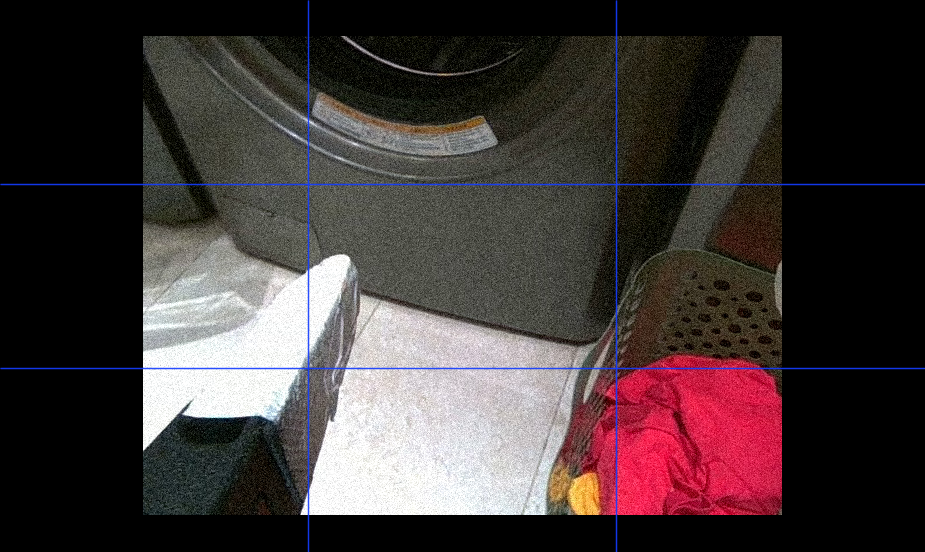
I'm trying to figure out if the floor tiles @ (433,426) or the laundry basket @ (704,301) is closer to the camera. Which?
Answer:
The laundry basket.
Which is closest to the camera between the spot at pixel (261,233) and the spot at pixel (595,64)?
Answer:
The spot at pixel (595,64).
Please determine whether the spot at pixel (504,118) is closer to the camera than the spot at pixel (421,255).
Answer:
Yes.
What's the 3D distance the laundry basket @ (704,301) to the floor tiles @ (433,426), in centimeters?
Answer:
40.8 centimetres.
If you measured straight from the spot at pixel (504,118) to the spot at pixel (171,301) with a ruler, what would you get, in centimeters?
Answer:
63.3 centimetres.
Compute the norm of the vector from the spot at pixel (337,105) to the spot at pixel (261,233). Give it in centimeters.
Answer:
30.1 centimetres.
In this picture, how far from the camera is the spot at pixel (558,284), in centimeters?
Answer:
78.4 centimetres.
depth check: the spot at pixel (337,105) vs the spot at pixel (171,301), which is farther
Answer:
The spot at pixel (171,301).
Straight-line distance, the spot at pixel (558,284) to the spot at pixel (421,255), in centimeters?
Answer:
20.0 centimetres.
